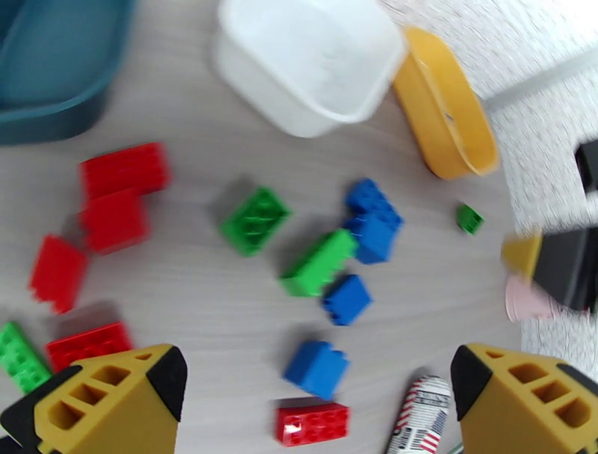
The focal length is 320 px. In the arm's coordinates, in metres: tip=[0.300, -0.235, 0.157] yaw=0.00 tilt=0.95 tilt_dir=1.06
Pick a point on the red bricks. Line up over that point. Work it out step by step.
Red bricks: pixel (123, 170)
Spot straight below the gripper: (193, 337)
Offset right in the image: about -0.068 m
Offset up in the image: about 0.107 m
Image right, in the arm's axes = (cos(yaw), sin(yaw)) = (cos(0.00), sin(0.00)) = (1.000, 0.000)
Image up, in the arm's axes = (-sin(yaw), cos(yaw)) = (0.000, 1.000)
Move = offset right * image right + offset up * image up = -0.068 * (1.000, 0.000) + 0.107 * (0.000, 1.000) = (-0.068, 0.107) m
Goal = tip + move = (0.300, -0.235) + (-0.068, 0.107) = (0.232, -0.128) m
Length of the move = sqrt((-0.068)^2 + 0.107^2) = 0.127 m
Lined up already (within 0.02 m)? 0.127 >= 0.02, so no
